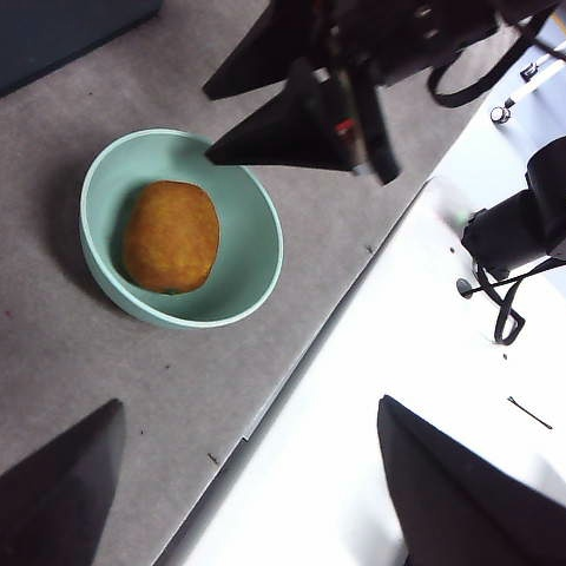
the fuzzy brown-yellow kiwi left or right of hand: left
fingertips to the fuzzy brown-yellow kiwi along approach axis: 19.0 centimeters
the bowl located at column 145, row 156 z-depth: 32.3 centimeters
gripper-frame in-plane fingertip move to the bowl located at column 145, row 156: left by 6.6 centimeters, up by 3.0 centimeters
